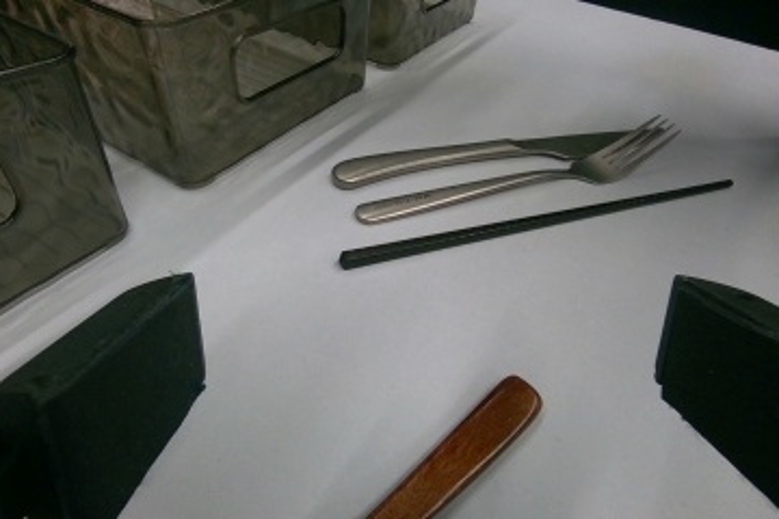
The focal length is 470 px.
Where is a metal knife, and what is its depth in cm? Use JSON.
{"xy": [358, 171], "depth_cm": 24.0}
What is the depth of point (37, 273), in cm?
17.1
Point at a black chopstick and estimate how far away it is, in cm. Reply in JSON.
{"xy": [373, 254], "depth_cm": 20.3}
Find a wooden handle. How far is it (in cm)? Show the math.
Position in the image: (496, 420)
Edges: (441, 443), (475, 476)
Size in pixels = √((475 - 441)² + (476 - 443)²) = 47 px
Physical size ≈ 1.4 cm
Distance from the camera = focal length · physical size / size in pixels = 470 · 1.4 / 47 = 14.0 cm
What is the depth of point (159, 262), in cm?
19.2
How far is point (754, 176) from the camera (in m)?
0.286
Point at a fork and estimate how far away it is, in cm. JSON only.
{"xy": [615, 161], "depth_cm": 27.6}
